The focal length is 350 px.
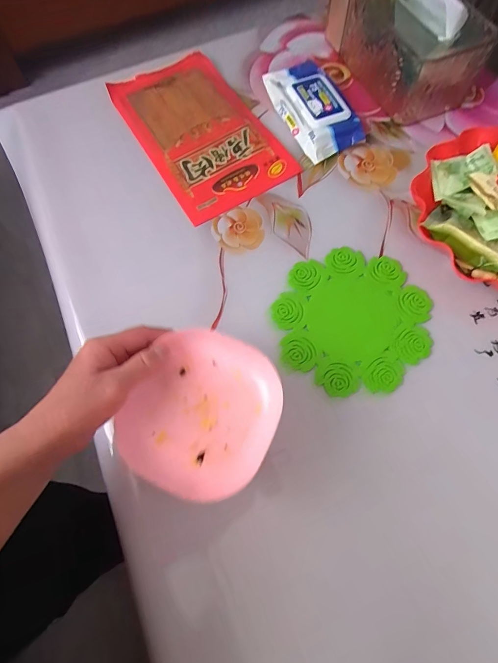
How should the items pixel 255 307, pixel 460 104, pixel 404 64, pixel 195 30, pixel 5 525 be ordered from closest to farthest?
pixel 5 525 < pixel 255 307 < pixel 404 64 < pixel 460 104 < pixel 195 30

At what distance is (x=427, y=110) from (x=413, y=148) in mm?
61

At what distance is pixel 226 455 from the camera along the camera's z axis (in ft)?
0.936

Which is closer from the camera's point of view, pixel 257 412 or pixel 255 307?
pixel 257 412

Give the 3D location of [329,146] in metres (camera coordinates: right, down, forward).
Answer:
(0.109, -0.251, 0.470)

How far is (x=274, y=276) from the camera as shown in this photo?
41.1cm

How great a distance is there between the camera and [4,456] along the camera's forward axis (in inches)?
9.71

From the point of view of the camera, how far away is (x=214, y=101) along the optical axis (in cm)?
51.4

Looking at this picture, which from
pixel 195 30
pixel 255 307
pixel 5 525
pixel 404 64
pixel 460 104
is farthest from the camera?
pixel 195 30

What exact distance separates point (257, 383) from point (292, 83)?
1.496 feet

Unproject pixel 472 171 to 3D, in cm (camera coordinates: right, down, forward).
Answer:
(27.5, -19.7, 42.7)

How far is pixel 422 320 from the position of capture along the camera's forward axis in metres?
0.389

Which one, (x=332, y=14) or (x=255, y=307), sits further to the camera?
(x=332, y=14)

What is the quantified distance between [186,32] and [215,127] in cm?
141.1

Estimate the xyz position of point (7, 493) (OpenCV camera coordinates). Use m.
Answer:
(-0.170, 0.114, 0.244)

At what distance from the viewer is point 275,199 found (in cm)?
45.6

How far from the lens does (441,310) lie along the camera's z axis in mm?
396

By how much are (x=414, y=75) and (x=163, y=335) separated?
0.463 meters

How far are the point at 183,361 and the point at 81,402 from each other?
8.9cm

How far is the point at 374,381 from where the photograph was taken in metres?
0.366

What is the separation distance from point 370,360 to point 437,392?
0.243 feet

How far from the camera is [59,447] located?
0.261 metres

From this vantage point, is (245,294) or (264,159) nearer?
(245,294)
